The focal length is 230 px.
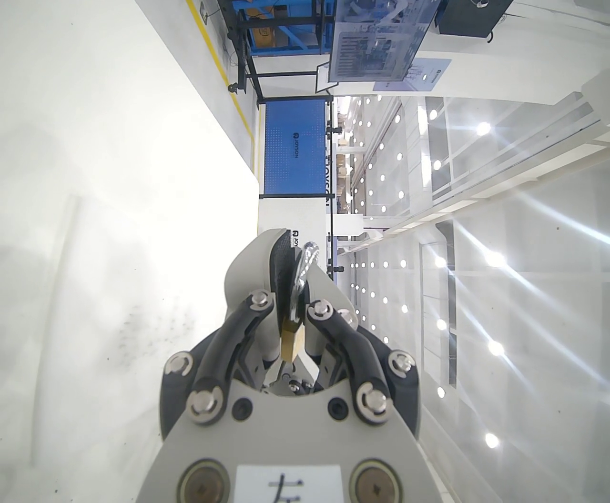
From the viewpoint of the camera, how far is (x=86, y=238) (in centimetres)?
17.4

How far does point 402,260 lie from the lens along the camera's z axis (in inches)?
246.72

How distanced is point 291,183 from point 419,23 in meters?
2.151

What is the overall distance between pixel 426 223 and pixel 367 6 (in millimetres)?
4893

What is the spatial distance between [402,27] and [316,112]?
168.6 centimetres

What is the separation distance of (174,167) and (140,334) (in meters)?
0.203

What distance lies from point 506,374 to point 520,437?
3.747ft

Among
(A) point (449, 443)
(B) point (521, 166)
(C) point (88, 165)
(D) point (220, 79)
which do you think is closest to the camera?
(C) point (88, 165)

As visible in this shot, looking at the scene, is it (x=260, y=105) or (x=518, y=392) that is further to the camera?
(x=518, y=392)

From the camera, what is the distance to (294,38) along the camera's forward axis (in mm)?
2396

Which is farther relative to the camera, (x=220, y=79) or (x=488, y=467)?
(x=488, y=467)

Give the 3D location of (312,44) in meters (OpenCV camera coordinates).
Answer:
(0.185, -2.369, 2.494)

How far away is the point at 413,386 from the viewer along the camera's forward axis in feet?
0.229

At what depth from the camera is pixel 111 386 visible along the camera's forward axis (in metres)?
0.199

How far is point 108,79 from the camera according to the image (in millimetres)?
183

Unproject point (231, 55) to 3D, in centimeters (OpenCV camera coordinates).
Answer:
(-66.6, -200.8, 224.0)

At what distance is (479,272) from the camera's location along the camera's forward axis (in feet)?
14.713

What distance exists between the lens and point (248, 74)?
2657mm

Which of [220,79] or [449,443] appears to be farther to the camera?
[449,443]

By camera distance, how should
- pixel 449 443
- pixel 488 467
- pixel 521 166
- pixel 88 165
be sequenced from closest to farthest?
pixel 88 165, pixel 521 166, pixel 488 467, pixel 449 443

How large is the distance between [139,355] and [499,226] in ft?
18.576

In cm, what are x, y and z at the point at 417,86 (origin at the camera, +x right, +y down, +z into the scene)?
(167.5, -227.7, 301.1)

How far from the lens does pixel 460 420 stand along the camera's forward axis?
4.719m
